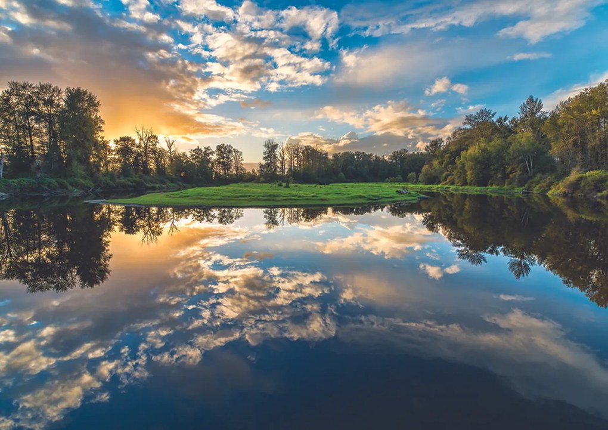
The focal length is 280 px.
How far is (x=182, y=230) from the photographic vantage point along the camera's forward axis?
66.7 ft

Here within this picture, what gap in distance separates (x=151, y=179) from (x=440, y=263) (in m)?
83.5

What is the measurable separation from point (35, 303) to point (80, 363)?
4.78 metres

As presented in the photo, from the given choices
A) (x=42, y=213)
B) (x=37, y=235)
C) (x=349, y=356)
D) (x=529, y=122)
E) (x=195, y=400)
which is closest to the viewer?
(x=195, y=400)

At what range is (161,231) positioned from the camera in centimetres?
2000

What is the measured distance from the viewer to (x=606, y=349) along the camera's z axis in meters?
6.14

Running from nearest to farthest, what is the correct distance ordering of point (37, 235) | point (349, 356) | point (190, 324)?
1. point (349, 356)
2. point (190, 324)
3. point (37, 235)

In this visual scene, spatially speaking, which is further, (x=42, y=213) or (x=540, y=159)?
(x=540, y=159)

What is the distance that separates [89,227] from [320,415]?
2359 centimetres

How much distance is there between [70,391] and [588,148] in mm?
82074

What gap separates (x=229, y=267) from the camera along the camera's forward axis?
11.7 meters

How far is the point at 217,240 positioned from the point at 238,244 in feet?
6.49

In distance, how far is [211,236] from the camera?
18.1 m

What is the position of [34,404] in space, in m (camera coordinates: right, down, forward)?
(-4.53, 3.18, 4.66)

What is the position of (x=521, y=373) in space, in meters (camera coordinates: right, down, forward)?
(4.17, 3.03, 5.31)

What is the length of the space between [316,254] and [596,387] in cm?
992

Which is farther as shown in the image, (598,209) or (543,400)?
(598,209)

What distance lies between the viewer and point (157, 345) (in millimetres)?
6188

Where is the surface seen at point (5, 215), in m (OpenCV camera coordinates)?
(-28.88, 0.06, 26.77)

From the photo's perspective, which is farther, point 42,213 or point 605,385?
point 42,213

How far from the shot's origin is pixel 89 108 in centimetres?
6128

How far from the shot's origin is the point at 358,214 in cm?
3036

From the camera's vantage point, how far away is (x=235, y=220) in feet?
83.3
